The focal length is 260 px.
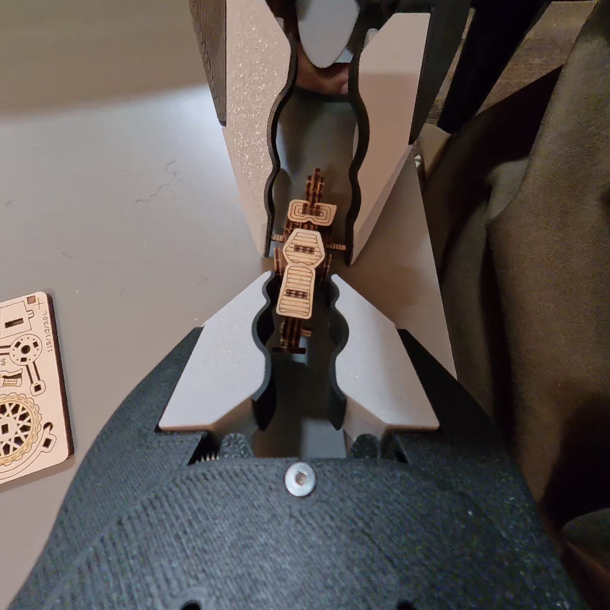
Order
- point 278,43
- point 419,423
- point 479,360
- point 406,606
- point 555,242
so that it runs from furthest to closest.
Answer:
point 479,360
point 555,242
point 278,43
point 419,423
point 406,606

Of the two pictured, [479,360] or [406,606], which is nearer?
[406,606]

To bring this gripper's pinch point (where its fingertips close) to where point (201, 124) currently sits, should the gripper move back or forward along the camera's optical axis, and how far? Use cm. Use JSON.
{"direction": "forward", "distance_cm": 2.1}

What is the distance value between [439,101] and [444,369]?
1.383m

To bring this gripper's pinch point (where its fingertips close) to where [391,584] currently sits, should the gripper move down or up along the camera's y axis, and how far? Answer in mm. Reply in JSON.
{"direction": "down", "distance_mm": 56}

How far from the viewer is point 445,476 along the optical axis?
0.178 feet

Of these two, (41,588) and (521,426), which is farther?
(521,426)

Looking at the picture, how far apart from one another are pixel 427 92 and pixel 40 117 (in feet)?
0.773

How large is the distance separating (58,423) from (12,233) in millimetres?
115

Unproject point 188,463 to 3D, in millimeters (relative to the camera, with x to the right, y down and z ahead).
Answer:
(-25, 35, 56)

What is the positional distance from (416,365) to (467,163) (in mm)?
200

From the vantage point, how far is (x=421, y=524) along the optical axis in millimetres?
44

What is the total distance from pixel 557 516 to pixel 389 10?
0.825 feet

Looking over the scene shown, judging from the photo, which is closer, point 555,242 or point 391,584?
point 391,584

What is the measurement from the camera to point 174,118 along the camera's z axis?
0.570 feet

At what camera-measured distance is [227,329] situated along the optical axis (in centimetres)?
9.5

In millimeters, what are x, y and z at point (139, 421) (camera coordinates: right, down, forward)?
(-41, 29, 64)

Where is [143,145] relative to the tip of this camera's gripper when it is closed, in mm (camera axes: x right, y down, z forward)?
(-106, -90, 15)

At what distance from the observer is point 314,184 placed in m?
0.130

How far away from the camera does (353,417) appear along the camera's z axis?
7.0cm

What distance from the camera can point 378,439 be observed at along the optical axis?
6.5cm

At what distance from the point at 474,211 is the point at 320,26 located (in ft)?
0.485

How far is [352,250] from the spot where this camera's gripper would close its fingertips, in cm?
3.3

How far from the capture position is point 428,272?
0.519ft

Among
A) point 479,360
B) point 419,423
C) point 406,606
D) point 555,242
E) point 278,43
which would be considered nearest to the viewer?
point 406,606

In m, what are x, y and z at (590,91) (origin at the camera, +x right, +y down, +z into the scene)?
(0.135, -0.101, 0.121)

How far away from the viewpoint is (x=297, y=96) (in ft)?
0.597
